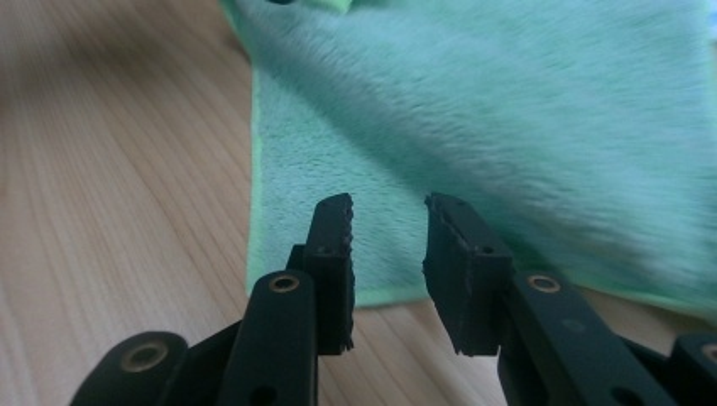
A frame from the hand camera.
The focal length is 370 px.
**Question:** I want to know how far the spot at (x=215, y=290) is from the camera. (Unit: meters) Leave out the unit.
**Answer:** 0.139

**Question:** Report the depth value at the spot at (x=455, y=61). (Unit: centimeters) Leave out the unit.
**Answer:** 16.6

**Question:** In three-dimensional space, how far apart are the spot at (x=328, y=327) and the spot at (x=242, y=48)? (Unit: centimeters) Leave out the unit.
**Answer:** 17.0

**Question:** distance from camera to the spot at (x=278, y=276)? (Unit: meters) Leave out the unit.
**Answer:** 0.072

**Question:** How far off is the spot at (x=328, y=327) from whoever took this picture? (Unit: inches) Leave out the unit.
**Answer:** 3.0

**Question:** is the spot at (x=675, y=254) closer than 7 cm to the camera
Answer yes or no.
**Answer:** No.

